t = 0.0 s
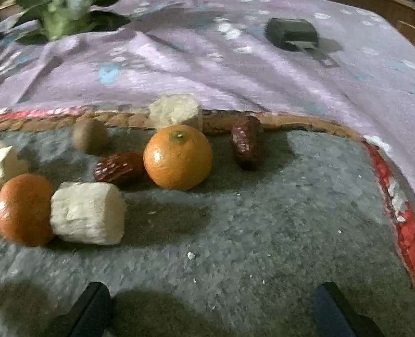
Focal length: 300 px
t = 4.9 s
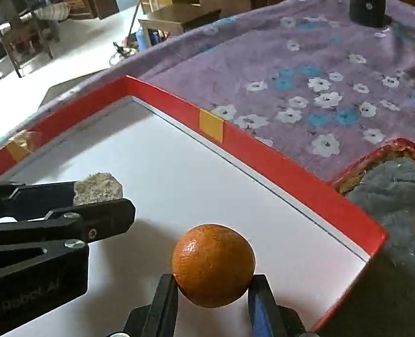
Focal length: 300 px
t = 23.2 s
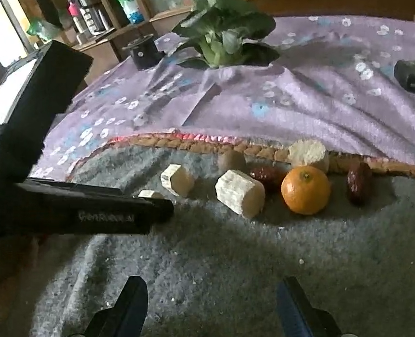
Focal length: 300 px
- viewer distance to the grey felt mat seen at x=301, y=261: 0.17 m.
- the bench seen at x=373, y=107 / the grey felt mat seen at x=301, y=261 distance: 0.20 m.
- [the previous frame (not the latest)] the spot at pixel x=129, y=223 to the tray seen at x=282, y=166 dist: 0.09 m.
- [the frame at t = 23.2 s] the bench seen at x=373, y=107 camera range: 0.27 m.
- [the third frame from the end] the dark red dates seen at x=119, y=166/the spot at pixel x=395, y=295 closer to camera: The spot at pixel x=395, y=295.
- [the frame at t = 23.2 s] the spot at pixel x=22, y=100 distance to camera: 0.12 m.
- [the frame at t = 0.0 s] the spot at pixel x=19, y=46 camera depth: 0.37 m.
